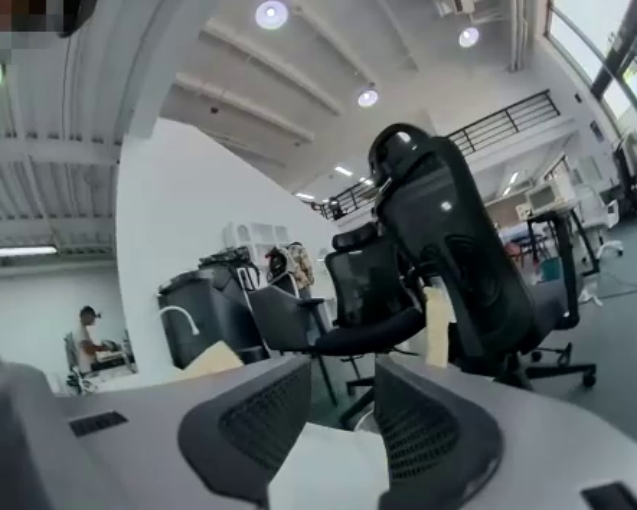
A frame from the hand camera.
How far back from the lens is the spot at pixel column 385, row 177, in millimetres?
672 mm

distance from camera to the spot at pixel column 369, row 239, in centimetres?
149.2 cm

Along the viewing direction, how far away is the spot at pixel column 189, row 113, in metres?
4.443 m

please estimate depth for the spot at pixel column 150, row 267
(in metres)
1.536 m

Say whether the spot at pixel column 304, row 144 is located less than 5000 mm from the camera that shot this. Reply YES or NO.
NO

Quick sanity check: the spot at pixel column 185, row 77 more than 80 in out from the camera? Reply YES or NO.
YES

